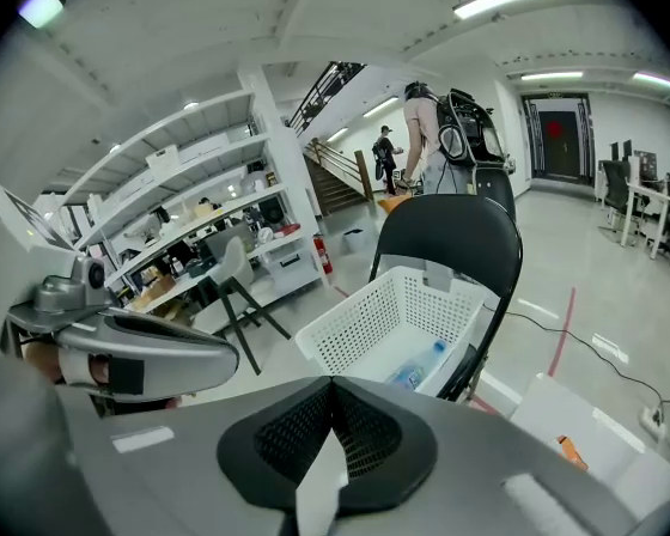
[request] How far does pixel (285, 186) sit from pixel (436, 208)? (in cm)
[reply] 127.3
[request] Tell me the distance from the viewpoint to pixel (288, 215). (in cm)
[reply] 187.3
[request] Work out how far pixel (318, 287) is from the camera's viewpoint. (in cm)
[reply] 180.9
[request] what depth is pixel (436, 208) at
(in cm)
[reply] 44.6
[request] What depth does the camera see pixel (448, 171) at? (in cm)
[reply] 81.6
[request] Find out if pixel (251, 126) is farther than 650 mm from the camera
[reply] yes
